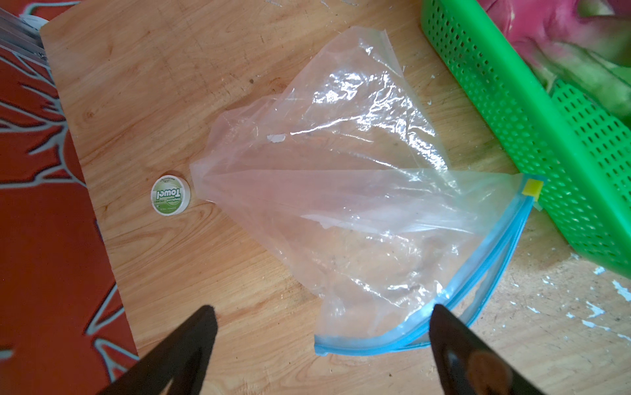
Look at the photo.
Input: Suppose a hand presses on the camera-view left side of the dragon fruit at (x=570, y=37) and shoves it sideways; will the dragon fruit at (x=570, y=37) go away from the gripper or toward the gripper?
Output: away from the gripper
Input: Is the horizontal gap from the dragon fruit at (x=570, y=37) to the right edge bigger than half the image width?
Output: no
